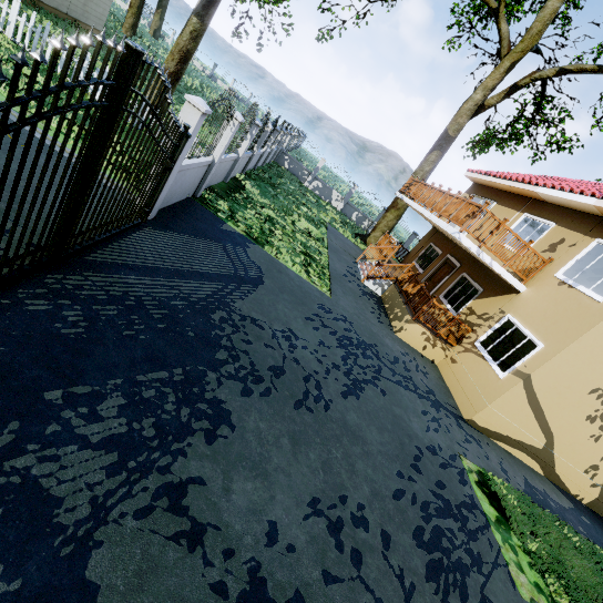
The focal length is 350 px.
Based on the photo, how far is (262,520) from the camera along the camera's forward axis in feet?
12.3

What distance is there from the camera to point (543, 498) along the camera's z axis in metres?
9.62

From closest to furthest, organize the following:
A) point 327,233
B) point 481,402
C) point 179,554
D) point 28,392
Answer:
point 179,554, point 28,392, point 481,402, point 327,233

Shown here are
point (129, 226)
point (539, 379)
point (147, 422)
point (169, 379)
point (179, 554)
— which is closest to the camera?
point (179, 554)

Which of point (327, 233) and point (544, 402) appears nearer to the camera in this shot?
point (544, 402)

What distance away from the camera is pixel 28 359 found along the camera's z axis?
3470 mm

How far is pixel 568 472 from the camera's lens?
36.0 feet

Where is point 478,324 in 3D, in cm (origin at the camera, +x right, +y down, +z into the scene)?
(608, 82, 1260)

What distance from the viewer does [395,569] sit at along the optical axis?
4.43 metres

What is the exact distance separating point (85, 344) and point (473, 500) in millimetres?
7589

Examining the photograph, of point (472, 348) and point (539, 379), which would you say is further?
point (472, 348)

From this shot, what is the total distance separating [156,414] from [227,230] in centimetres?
703

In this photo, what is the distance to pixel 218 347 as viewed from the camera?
5659 millimetres

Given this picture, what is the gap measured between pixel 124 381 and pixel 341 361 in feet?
16.9

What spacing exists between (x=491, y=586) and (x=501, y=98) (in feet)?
77.0

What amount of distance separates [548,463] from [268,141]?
59.0 ft

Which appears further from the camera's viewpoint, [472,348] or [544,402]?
[472,348]

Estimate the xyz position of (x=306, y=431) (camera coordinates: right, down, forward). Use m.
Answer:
(0.06, 2.03, 5.42)

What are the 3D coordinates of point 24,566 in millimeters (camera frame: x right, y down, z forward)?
(-1948, 1869, 2302)

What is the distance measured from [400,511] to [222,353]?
3701mm

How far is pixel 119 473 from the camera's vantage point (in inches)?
125

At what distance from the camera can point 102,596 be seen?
8.01 ft

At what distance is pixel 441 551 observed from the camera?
208 inches
